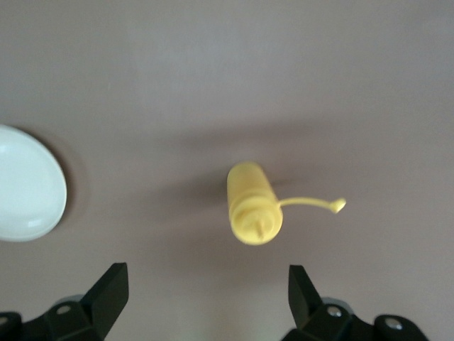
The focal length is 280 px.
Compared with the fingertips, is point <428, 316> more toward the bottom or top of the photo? bottom
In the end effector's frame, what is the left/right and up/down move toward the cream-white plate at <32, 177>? 324 mm left, then 13 mm up
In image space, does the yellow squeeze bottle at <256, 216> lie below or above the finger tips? above
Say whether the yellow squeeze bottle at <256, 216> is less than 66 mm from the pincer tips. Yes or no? no
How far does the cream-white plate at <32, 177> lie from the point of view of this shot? approx. 468 mm
